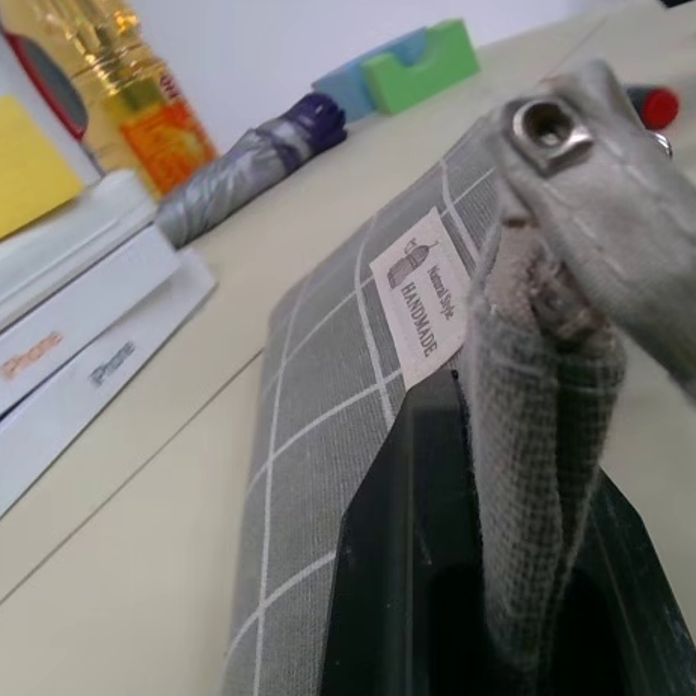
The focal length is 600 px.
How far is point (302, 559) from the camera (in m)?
0.119
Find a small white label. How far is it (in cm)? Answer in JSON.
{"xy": [421, 274], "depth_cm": 14.8}
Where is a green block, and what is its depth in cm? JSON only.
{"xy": [398, 86], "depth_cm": 58.7}
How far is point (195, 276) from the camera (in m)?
0.365
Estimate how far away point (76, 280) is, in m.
0.303
